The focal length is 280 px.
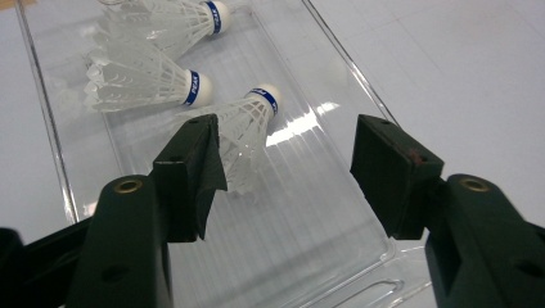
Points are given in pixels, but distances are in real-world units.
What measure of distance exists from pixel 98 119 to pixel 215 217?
0.121 metres

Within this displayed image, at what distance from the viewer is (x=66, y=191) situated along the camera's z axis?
0.194 meters

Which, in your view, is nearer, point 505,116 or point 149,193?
point 149,193

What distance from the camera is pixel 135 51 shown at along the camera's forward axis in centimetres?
15.6

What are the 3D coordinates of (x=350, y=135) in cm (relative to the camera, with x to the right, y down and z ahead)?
(6.1, -1.5, 22.1)

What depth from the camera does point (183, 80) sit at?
0.190 meters

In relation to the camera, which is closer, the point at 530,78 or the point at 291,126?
the point at 291,126

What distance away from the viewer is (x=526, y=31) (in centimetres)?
27.3

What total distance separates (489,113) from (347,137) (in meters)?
0.129

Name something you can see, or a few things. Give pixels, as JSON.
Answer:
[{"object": "clear plastic tray", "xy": [309, 217]}]

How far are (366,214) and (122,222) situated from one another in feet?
0.565

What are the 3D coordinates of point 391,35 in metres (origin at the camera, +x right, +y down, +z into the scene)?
(0.112, -0.113, 0.262)

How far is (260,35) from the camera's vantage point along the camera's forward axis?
25.3cm

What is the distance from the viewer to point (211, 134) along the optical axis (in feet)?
0.342

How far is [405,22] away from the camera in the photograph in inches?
10.62

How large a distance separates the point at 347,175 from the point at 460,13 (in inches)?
8.55

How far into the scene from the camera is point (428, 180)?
0.078m

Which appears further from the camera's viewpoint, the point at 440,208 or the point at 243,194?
the point at 243,194
